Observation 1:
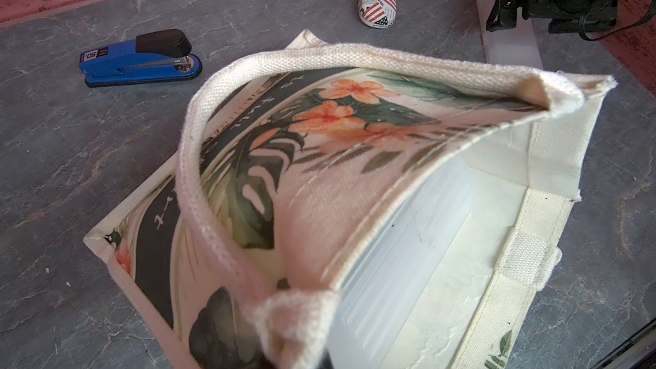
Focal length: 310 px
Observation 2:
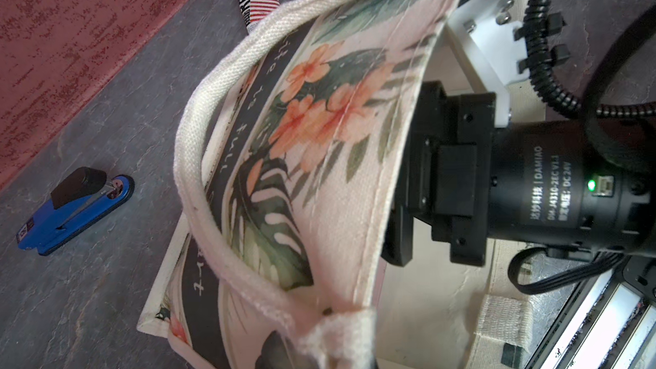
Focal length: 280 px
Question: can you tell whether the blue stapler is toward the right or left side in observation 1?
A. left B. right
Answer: A. left

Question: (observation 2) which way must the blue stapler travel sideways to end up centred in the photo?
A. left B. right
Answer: B. right

